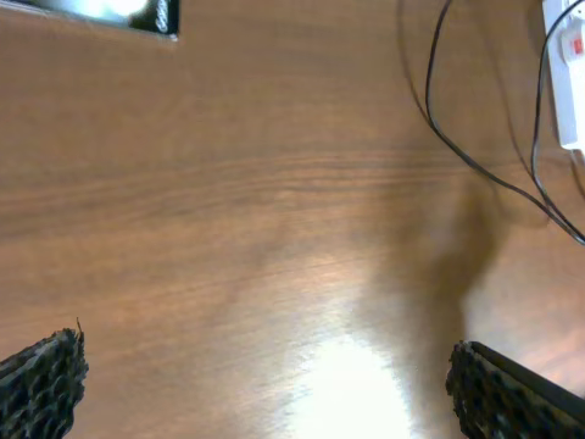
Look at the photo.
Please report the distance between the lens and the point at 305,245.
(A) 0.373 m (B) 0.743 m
A
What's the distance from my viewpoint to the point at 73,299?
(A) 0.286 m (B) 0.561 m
A
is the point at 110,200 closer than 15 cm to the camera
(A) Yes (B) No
B
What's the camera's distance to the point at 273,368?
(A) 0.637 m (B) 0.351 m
B
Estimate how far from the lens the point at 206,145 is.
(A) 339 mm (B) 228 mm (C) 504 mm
A
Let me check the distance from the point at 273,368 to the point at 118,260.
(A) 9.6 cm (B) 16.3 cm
B
